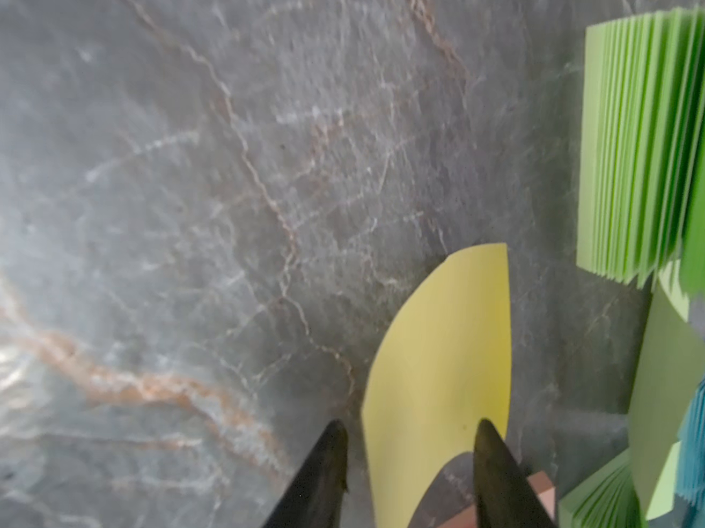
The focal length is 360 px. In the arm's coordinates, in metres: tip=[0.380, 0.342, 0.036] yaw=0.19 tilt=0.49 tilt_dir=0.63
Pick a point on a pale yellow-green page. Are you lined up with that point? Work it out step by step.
Pale yellow-green page: pixel (440, 372)
Where the gripper would land: (382, 399)
Gap right in the picture ≈ 0.019 m
Gap up in the picture ≈ 0.004 m
Picture right, in the arm's axes = (cos(yaw), sin(yaw)) = (cos(0.19), sin(0.19)) = (0.982, 0.189)
Picture up, in the arm's axes = (-sin(yaw), cos(yaw)) = (-0.189, 0.982)
Move = gap right × picture right + gap up × picture up = 0.019 × (0.982, 0.189) + 0.004 × (-0.189, 0.982) = (0.018, 0.008) m
Goal = tip + move = (0.380, 0.342) + (0.018, 0.008) = (0.398, 0.350) m
Distance to move = √(0.018² + 0.008²) = 0.01970 m
Lined up (within 0.02 m)? 0.01970 < 0.02, so yes
